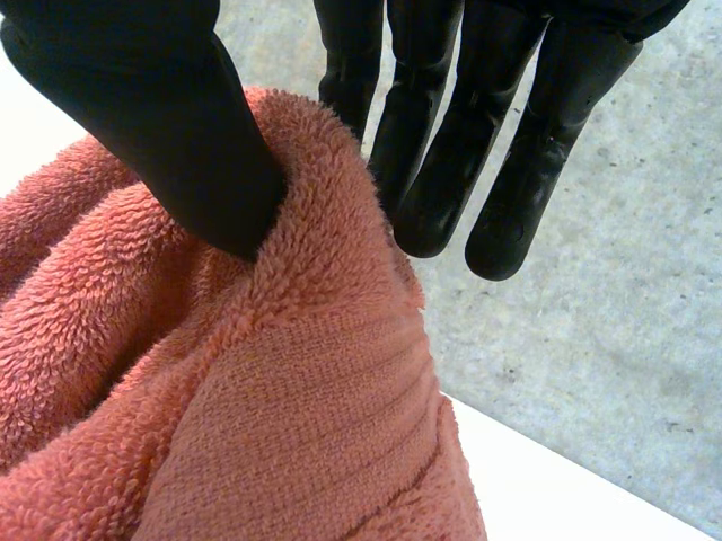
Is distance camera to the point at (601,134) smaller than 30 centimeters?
no
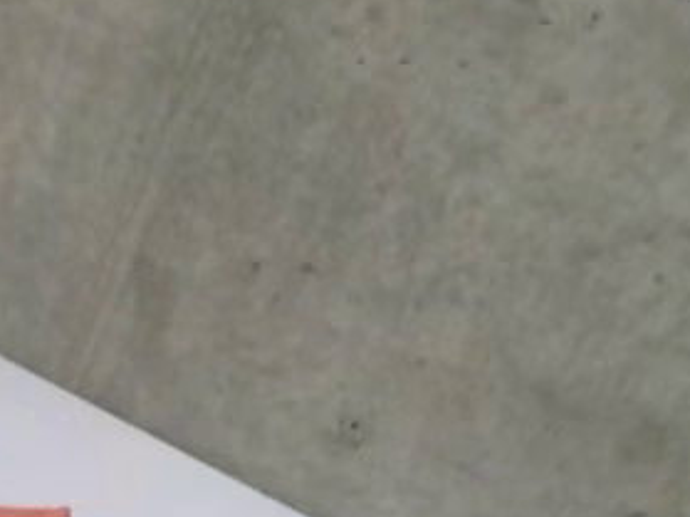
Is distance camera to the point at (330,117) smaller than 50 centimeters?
no
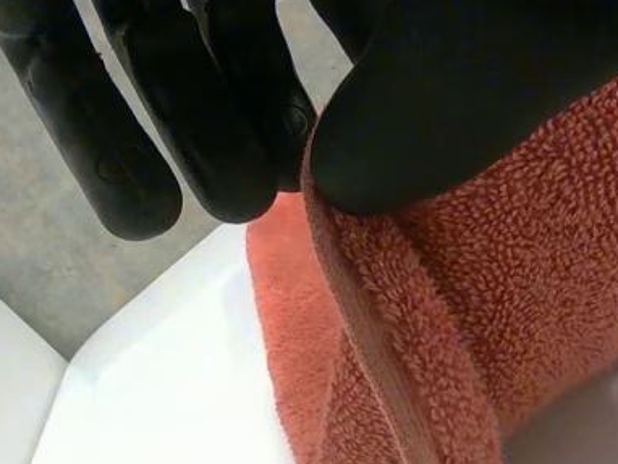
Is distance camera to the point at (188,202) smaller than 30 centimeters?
no
